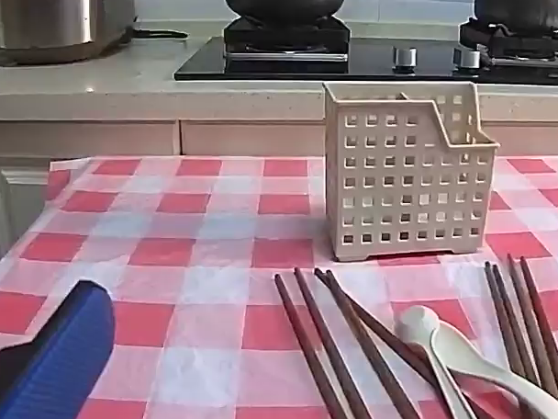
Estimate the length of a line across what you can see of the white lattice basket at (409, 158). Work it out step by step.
Physical span ≈ 14.8 cm
Opposite edges: (326, 172), (492, 172)
Apparent span = 492 - 326 = 166 px
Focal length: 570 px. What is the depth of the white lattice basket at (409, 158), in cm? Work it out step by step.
Depth = focal length · physical span / apparent span = 570 · 14.8 / 166 = 50.8 cm
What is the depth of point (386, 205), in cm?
49.0
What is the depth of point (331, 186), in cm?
50.6
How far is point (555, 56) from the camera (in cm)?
102.0
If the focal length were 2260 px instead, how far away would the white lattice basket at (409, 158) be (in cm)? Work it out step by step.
Depth = focal length · physical span / apparent span = 2260 · 14.8 / 166 = 201.5 cm
